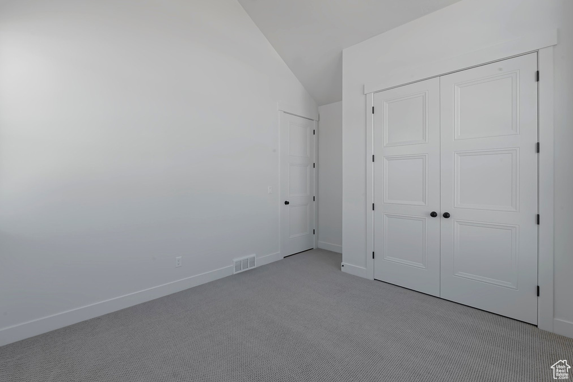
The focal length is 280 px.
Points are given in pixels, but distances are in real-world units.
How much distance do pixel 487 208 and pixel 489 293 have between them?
2.66 ft

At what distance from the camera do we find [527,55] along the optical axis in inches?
94.6

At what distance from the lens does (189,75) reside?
3.28 metres

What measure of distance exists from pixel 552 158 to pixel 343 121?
2.14 meters

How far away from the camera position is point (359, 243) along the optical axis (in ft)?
11.9

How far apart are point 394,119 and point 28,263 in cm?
382

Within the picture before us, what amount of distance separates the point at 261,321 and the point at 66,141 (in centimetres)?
235

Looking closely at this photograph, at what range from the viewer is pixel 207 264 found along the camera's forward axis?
349 cm

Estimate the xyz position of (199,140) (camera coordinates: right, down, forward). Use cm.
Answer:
(-106, -62, 339)

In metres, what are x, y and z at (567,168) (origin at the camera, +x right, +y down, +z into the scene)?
(2.24, -0.18, 2.22)

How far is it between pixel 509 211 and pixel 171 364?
3047mm

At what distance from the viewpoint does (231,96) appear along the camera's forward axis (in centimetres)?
372

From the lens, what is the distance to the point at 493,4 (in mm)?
2547

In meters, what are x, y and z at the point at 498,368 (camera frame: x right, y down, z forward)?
(1.42, 1.19, 1.86)

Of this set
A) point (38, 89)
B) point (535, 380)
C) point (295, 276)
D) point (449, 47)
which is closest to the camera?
point (535, 380)

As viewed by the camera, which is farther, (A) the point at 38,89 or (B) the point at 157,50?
(B) the point at 157,50

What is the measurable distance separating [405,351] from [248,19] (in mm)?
4323

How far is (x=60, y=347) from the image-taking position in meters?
2.12

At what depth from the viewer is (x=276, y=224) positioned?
4340mm

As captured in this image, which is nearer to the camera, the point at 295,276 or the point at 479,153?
the point at 479,153

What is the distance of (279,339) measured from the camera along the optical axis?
2.20 meters

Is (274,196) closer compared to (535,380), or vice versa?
(535,380)

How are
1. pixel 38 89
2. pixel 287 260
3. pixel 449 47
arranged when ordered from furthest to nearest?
pixel 287 260 → pixel 449 47 → pixel 38 89
